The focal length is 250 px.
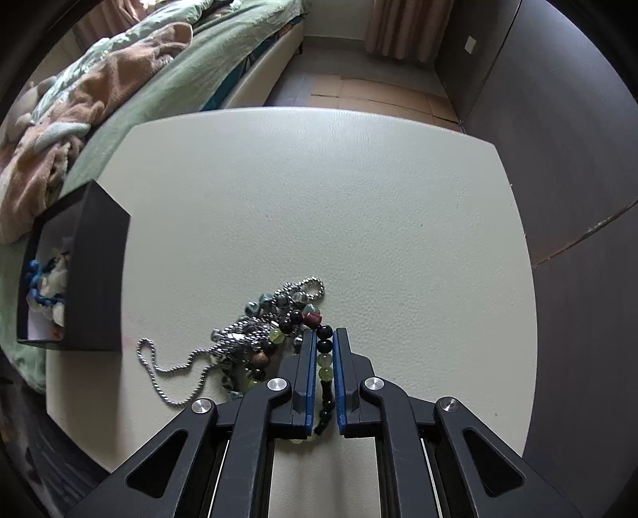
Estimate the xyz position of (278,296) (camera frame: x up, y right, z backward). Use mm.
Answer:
(-13, -25, -137)

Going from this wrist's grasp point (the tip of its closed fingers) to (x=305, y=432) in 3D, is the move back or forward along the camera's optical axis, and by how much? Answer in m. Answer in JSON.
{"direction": "back", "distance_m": 0.063}

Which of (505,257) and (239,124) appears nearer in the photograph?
(505,257)

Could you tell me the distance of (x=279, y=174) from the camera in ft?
0.567

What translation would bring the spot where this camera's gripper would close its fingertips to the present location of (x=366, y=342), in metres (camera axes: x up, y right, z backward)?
(-0.003, 0.024, -0.007)

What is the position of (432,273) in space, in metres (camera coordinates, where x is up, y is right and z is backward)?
(0.000, 0.072, -0.149)

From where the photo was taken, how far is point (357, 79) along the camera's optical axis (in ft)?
3.049

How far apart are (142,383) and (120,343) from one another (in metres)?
0.035

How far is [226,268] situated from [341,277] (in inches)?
2.89

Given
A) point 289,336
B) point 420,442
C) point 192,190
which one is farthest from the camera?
point 192,190

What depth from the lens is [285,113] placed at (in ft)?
0.649

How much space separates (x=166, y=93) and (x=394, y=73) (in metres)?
1.269

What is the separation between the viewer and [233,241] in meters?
0.156

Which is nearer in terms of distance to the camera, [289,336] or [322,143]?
[289,336]

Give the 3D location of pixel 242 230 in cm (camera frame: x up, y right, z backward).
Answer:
(2.9, -5.4, -15.8)

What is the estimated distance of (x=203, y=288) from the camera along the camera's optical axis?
14.6cm

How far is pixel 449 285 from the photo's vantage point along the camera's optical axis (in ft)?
0.480

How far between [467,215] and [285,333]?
0.157 metres

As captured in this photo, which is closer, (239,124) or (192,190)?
(192,190)

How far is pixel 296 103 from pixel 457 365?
1068 millimetres

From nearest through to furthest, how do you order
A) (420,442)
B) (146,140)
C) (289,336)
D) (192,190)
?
(420,442), (289,336), (192,190), (146,140)

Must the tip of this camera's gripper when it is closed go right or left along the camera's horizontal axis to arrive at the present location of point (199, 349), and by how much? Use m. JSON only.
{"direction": "left", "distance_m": 0.077}

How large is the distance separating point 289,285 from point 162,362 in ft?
0.332

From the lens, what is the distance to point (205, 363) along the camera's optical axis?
0.430 feet

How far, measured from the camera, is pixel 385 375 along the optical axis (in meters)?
0.130

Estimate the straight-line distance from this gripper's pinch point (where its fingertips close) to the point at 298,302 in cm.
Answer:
2.7

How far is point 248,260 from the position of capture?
0.152 meters
